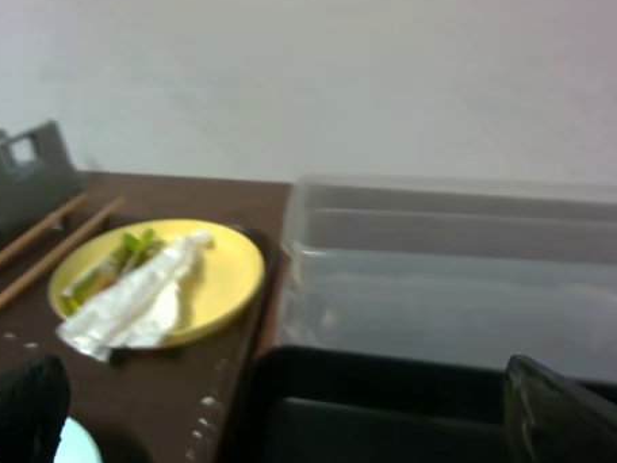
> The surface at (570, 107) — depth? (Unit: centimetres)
55 centimetres
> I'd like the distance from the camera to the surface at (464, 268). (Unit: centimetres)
41 centimetres
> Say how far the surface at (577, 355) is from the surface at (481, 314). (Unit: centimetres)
7 centimetres
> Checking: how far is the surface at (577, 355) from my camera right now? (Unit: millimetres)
343 millimetres
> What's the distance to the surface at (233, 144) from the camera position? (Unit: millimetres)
608 millimetres
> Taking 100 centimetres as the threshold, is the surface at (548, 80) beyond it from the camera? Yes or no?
no
